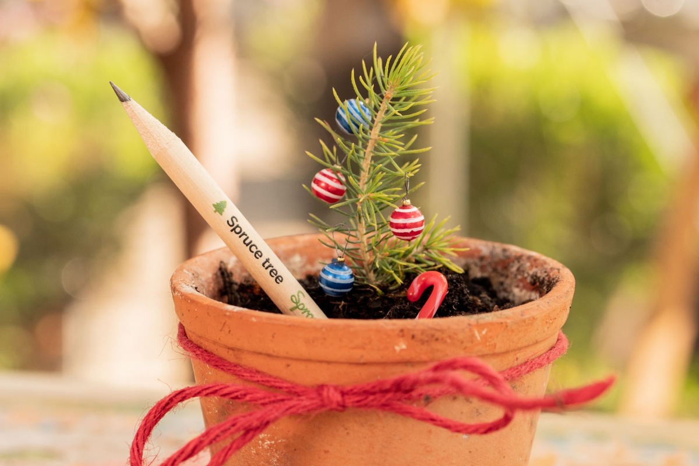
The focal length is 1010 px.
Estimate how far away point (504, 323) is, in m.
0.22
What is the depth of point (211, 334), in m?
0.23
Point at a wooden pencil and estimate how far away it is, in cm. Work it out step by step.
Location: (221, 213)
Edge pixels: (109, 81), (317, 318)
Apparent size = √((317 − 109)² + (318 − 81)²) = 315 px
Physical size ≈ 7.3 cm
Depth = focal length × physical size ÷ apparent size = 1010 × 7.3 ÷ 315 = 23.4 cm
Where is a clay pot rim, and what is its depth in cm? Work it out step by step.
Location: (401, 326)
Edge pixels: (174, 293), (565, 312)
Apparent size = √((565 − 174)² + (312 − 293)²) = 391 px
Physical size ≈ 8.5 cm
Depth = focal length × physical size ÷ apparent size = 1010 × 8.5 ÷ 391 = 22.0 cm
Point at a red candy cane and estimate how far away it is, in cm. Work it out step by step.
Location: (433, 297)
Edge pixels: (422, 318), (433, 270)
Apparent size = √((433 − 422)² + (318 − 270)²) = 49 px
Physical size ≈ 1.2 cm
Depth = focal length × physical size ÷ apparent size = 1010 × 1.2 ÷ 49 = 24.7 cm
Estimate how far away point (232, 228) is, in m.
0.24
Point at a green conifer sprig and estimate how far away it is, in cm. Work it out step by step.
Location: (384, 176)
Edge pixels: (375, 46), (381, 291)
Apparent size = √((381 − 375)² + (291 − 46)²) = 245 px
Physical size ≈ 6.2 cm
Depth = focal length × physical size ÷ apparent size = 1010 × 6.2 ÷ 245 = 25.6 cm
